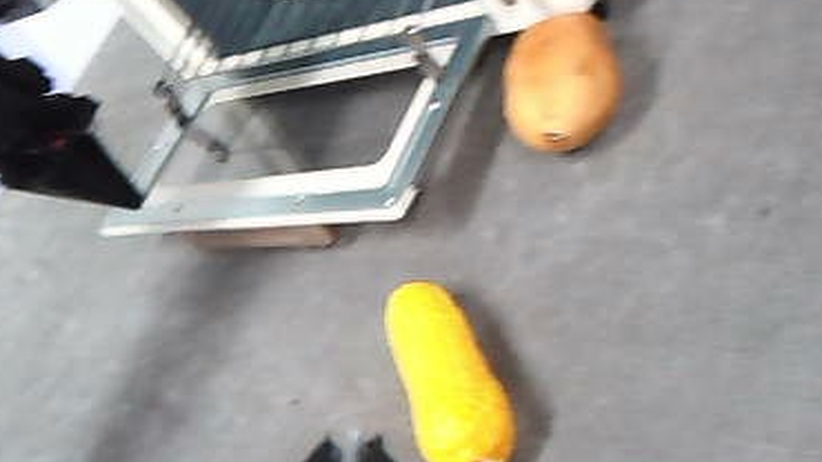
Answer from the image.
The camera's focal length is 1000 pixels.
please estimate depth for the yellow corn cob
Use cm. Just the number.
46
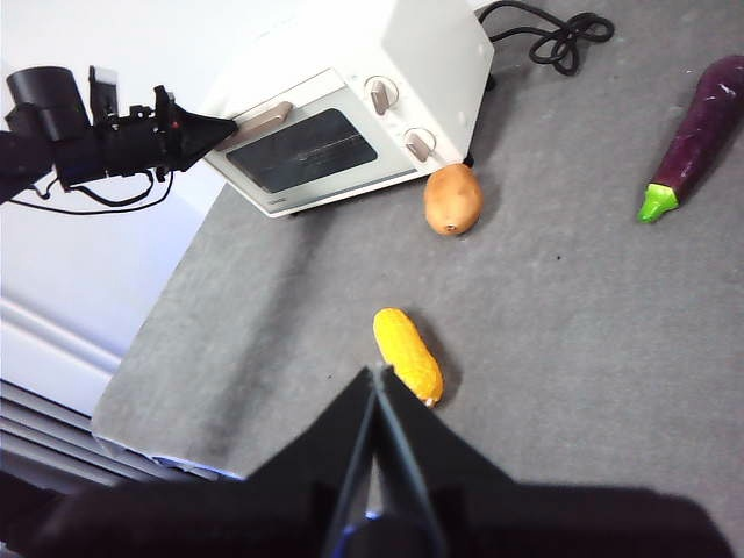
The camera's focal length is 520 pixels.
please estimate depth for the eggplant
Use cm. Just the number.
43
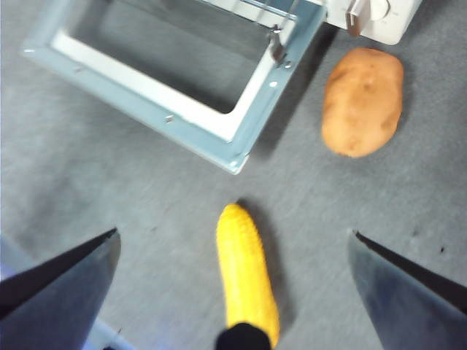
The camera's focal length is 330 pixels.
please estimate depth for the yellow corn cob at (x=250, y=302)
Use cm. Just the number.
28
